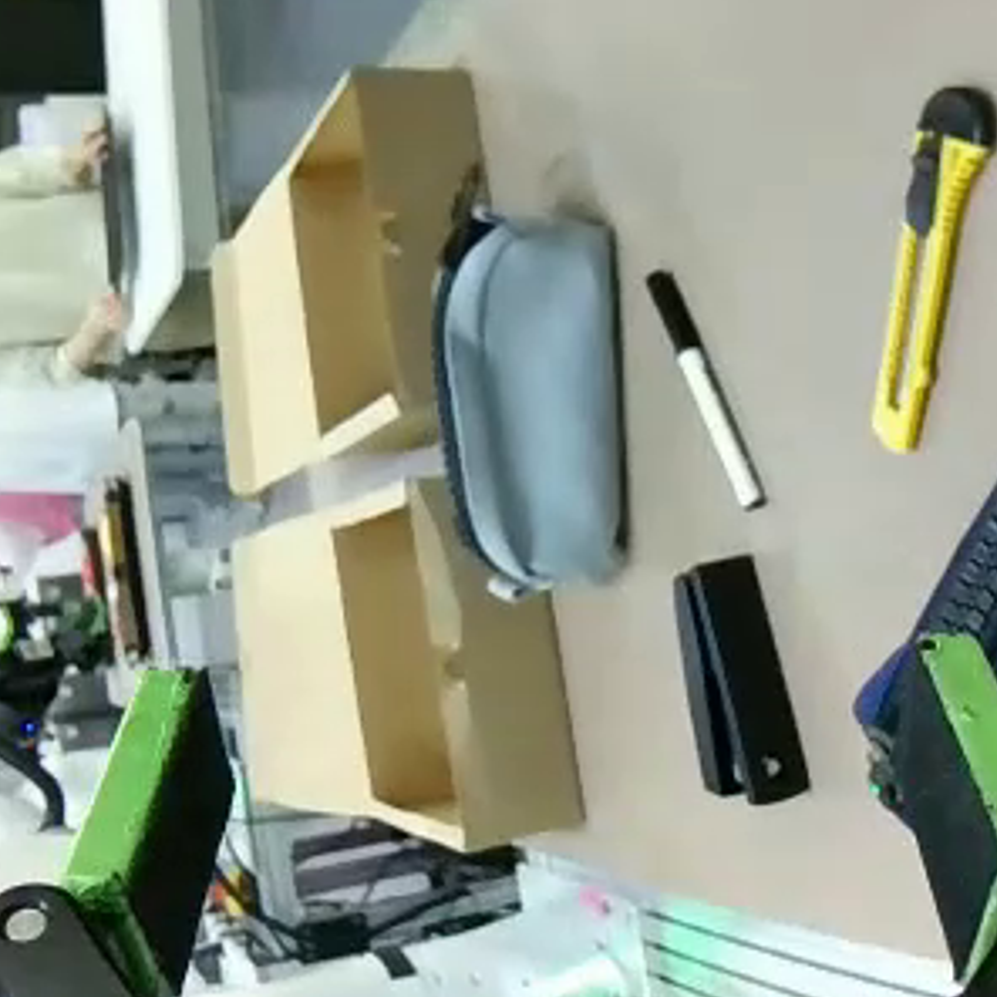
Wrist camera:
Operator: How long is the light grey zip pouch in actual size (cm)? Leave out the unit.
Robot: 20.6
